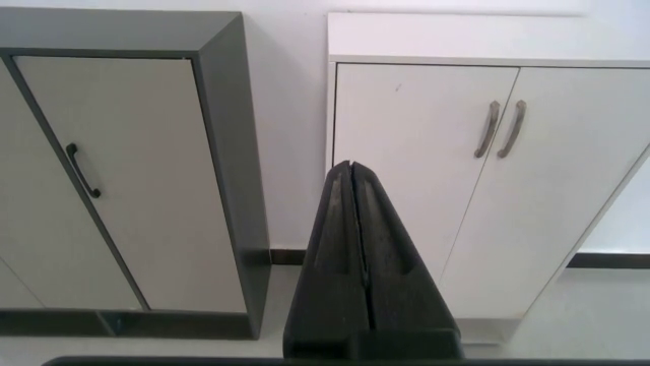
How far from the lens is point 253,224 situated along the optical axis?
0.846m

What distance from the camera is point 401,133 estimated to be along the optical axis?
521 mm

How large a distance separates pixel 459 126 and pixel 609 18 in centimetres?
41.6

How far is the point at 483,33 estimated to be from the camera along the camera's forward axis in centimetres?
54.6

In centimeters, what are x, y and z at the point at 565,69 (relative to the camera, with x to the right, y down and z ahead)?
(33.8, -16.7, 46.2)

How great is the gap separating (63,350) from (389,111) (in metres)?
1.053

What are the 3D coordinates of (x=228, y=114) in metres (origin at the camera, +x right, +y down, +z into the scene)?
(-0.176, -0.135, 0.601)

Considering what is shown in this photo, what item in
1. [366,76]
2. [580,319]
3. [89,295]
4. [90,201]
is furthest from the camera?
[580,319]

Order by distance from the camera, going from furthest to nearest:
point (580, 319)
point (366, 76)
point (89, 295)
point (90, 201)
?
point (580, 319), point (89, 295), point (90, 201), point (366, 76)

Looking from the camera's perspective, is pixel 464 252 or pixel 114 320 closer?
pixel 464 252

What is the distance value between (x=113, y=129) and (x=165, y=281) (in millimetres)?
394

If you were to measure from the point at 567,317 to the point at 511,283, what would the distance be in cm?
42.7

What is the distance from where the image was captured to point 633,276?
1.103 m

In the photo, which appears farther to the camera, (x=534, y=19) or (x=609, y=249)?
(x=609, y=249)

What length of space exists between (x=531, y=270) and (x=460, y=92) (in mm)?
495

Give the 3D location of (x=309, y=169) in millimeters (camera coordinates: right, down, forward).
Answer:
(-43, -53, 910)

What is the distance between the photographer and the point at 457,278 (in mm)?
754

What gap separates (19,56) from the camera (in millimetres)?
458

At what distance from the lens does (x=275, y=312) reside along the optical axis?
1.008m

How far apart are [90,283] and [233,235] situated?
0.397 meters

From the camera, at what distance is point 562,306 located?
102.6 centimetres

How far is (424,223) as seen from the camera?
64.1 centimetres

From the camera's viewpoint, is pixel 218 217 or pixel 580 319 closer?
pixel 218 217
